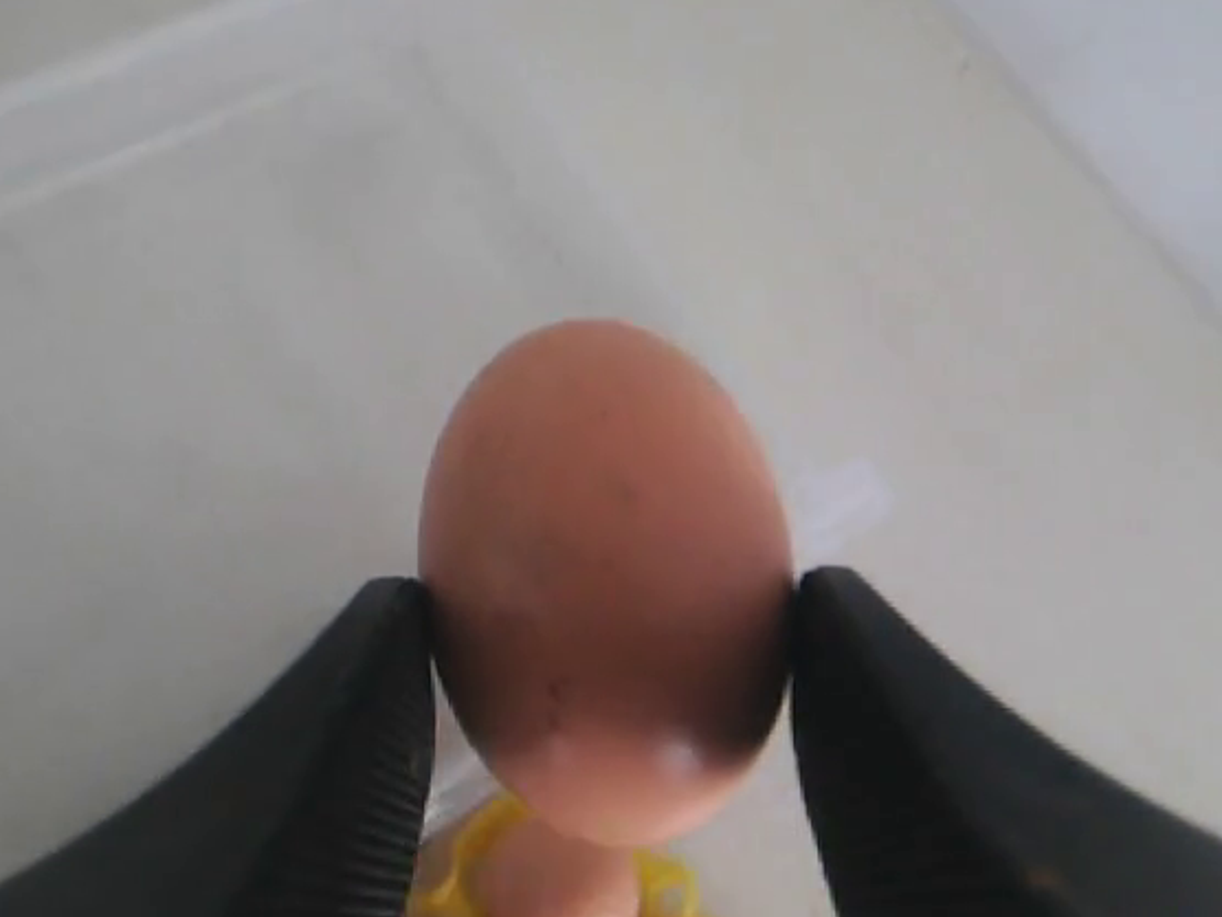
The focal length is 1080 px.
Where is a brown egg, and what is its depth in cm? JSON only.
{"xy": [605, 539], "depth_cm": 10.3}
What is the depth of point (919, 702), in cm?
8.6
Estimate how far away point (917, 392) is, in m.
0.42
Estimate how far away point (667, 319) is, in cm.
40.2
